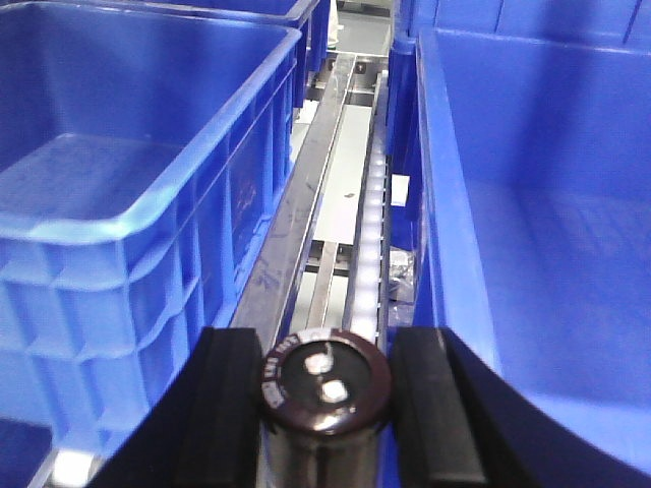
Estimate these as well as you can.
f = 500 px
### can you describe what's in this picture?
a dark gripper at the bottom of the view faces two big blue plastic bins, with metal rails running through the gap between them.

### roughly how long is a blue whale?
a big one can reach about 30 metres long.

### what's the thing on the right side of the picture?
it's a large blue plastic bin that looks empty.

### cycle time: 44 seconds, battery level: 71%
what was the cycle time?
44 seconds

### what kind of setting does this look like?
it looks like an industrial or warehouse-style workspace with metal rails.

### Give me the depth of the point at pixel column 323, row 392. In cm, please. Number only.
9.6

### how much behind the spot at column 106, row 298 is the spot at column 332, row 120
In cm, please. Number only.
49.6

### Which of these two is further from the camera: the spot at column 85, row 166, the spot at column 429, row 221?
spot at column 85, row 166

